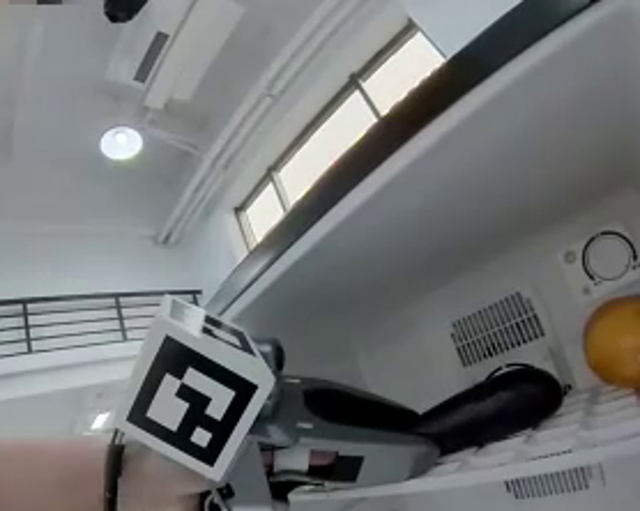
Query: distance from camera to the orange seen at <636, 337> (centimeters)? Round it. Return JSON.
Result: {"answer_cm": 16}
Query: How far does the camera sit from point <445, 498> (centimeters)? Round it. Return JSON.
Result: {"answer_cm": 31}
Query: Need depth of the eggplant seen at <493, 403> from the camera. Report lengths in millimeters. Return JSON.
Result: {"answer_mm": 194}
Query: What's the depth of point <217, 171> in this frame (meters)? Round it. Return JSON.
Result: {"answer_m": 4.85}
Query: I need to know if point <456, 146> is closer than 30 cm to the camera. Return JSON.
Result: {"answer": true}
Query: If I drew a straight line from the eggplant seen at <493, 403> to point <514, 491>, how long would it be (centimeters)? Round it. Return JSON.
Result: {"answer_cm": 17}
